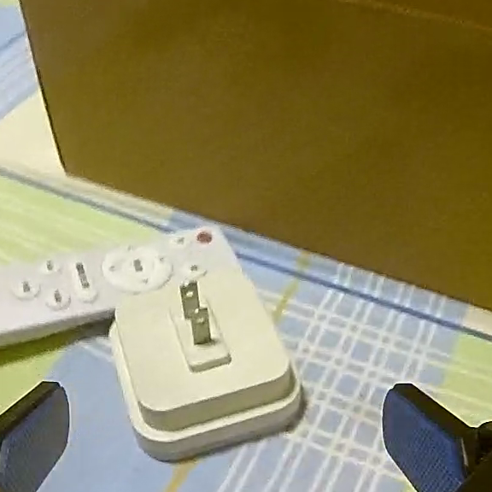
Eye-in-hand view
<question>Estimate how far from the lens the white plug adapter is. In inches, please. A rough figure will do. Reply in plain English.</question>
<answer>That's 9 inches.</answer>
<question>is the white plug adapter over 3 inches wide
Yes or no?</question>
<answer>no</answer>
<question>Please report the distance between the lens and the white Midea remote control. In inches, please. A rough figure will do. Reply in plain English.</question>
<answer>10 inches.</answer>
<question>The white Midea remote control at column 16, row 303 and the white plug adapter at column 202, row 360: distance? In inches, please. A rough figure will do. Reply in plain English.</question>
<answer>approx 3 inches</answer>
